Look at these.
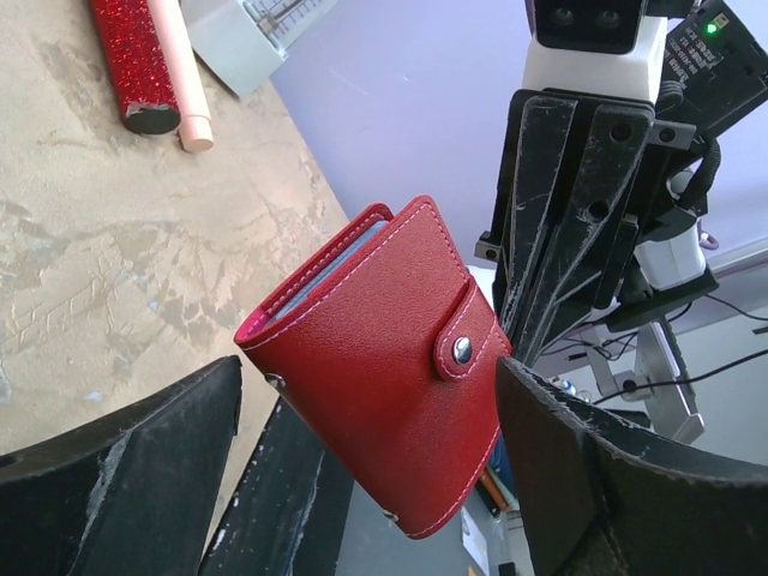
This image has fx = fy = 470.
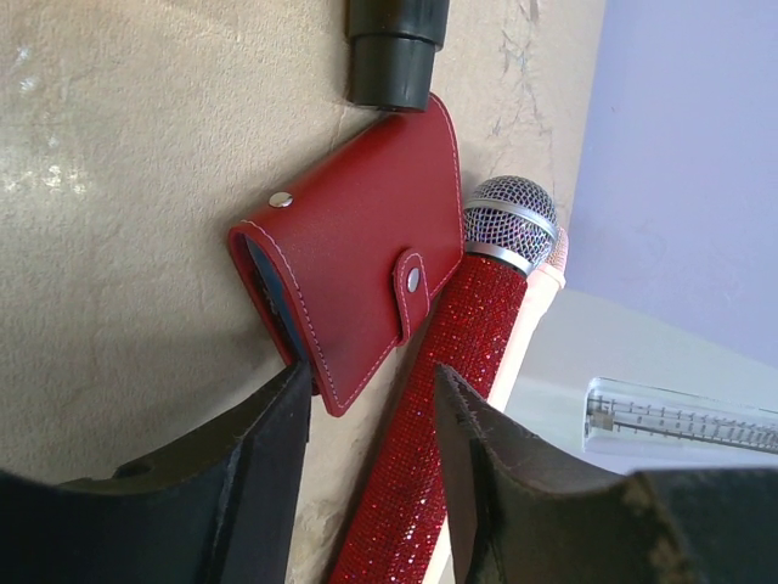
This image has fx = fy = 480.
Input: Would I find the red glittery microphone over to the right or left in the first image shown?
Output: left
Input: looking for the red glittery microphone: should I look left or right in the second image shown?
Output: right
